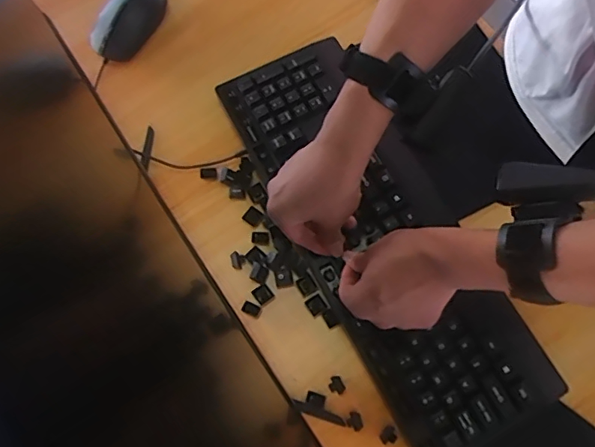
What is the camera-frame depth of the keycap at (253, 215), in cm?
53.9
